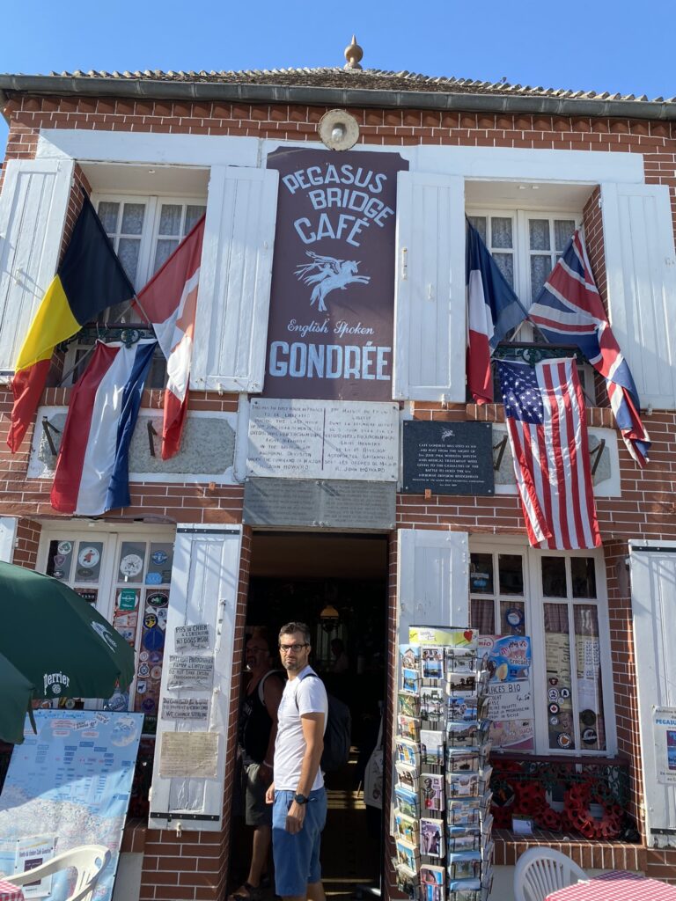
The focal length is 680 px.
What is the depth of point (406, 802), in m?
4.848
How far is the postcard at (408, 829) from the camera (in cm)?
481.6
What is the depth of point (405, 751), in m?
4.953
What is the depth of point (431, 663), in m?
4.938
